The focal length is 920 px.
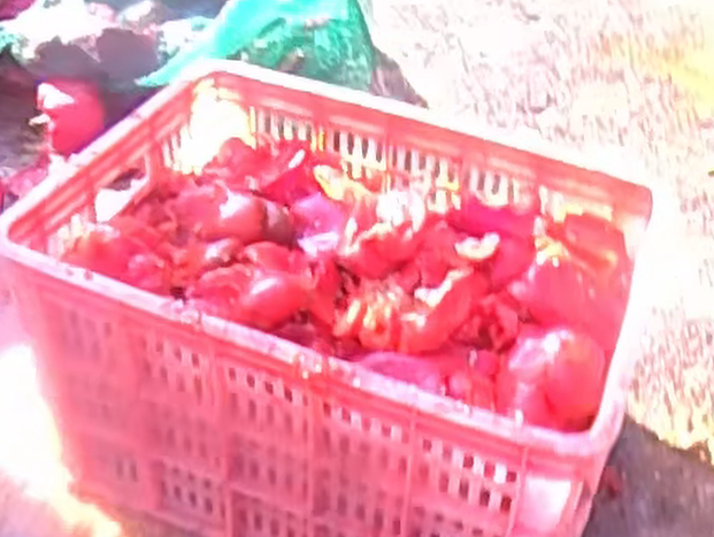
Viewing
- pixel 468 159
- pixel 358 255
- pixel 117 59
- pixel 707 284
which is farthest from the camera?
pixel 117 59

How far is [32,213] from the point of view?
811 millimetres

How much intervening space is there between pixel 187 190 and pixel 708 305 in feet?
2.215

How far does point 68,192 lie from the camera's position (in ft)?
2.747

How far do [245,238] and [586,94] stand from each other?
36.69 inches

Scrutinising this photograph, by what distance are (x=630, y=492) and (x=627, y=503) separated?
0.013 metres

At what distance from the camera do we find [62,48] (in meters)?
1.351

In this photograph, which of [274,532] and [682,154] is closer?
[274,532]

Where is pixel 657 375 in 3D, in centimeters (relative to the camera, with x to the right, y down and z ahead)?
(35.4, 12.6, 106.5)

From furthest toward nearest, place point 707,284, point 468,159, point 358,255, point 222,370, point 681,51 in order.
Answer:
point 681,51 → point 707,284 → point 468,159 → point 358,255 → point 222,370

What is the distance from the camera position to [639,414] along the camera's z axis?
3.356 feet

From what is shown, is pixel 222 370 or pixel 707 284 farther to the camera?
pixel 707 284

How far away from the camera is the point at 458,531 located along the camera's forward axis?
0.719 m

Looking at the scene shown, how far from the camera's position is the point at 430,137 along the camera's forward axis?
0.940m

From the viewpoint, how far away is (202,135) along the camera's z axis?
100.0cm

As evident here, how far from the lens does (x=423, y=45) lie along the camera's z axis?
1659mm

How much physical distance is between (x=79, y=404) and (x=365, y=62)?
2.440 ft

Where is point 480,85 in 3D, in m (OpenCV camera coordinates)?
(0.218, -0.324, 1.594)

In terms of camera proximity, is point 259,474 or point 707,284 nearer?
point 259,474

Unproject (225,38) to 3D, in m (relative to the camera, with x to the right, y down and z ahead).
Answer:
(-0.206, -0.363, 1.440)

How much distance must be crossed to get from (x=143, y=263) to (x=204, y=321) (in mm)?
111

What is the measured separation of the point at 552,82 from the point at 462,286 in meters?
0.933

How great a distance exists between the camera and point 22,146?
1.373 meters
